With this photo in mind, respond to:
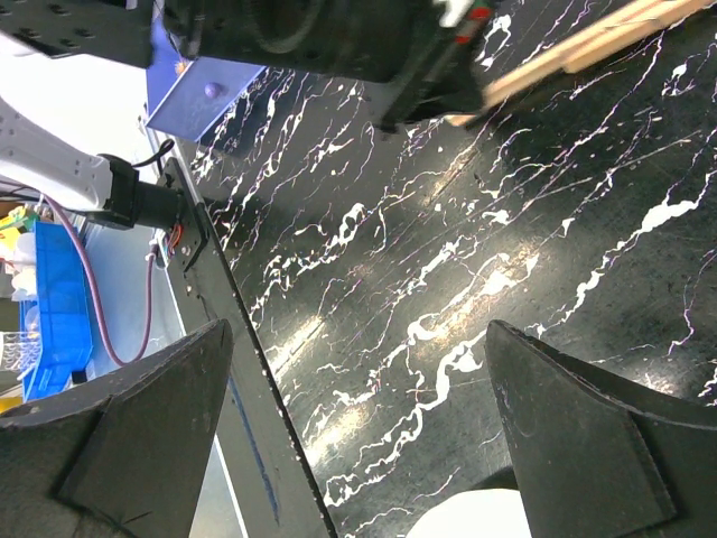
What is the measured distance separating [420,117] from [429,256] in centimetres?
11.8

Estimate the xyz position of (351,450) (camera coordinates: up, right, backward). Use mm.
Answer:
(-156, -10, -387)

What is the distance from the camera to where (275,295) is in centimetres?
48.6

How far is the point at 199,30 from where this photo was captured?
178mm

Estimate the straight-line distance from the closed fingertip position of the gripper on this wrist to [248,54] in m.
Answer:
0.138

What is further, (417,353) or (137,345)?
(137,345)

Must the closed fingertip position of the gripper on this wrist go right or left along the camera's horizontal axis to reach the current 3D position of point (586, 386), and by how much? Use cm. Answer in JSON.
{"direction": "right", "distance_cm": 4.6}

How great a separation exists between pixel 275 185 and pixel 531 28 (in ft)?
1.007

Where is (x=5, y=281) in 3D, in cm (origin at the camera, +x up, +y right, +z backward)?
(-2.2, -96.4, -116.8)

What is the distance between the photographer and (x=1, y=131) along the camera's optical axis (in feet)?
1.245

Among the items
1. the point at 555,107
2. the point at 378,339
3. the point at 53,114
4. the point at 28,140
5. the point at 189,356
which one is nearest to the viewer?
the point at 189,356

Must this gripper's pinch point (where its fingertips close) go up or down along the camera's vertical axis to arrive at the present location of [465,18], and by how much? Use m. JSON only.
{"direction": "up", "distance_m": 0.138}

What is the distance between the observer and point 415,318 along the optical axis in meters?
0.358

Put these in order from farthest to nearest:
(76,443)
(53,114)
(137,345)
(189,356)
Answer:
(53,114)
(137,345)
(189,356)
(76,443)

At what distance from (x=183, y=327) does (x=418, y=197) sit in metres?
0.409

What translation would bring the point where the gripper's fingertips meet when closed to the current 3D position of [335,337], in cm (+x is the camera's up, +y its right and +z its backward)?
(-4.1, -2.4, -26.6)

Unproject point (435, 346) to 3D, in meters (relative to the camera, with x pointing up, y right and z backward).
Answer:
(-0.057, 0.056, -0.341)

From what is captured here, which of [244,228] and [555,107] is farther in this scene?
[244,228]

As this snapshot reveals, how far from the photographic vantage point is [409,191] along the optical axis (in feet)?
1.233

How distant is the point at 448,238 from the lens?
34.4 centimetres

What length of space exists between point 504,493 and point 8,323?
1177 mm

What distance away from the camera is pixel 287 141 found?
19.80 inches

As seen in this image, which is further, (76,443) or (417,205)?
(417,205)

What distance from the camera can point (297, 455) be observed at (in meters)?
0.431

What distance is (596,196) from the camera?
275 millimetres

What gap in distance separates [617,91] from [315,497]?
407 millimetres

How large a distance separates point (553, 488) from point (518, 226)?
0.235 m
